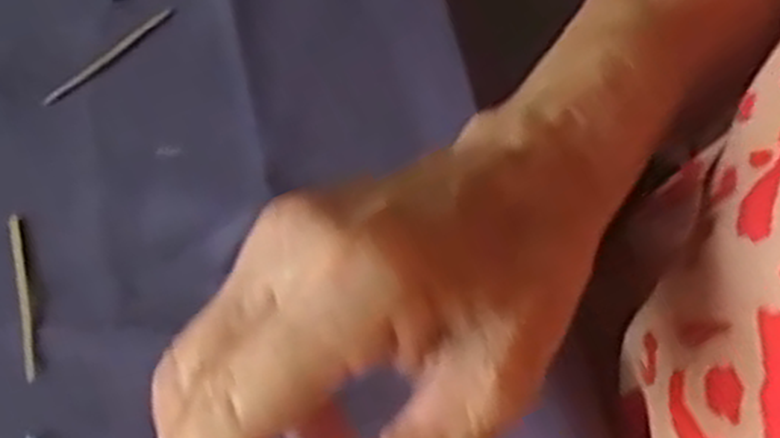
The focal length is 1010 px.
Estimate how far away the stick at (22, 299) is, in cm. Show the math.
Opposite edges: (15, 214), (33, 382)
Real size ≈ 5.4 cm
Apparent size = √((33 − 15)² + (382 − 214)²) = 169 px
Distance = focal length × real size ÷ apparent size = 1010 × 5.4 ÷ 169 = 32.3 cm
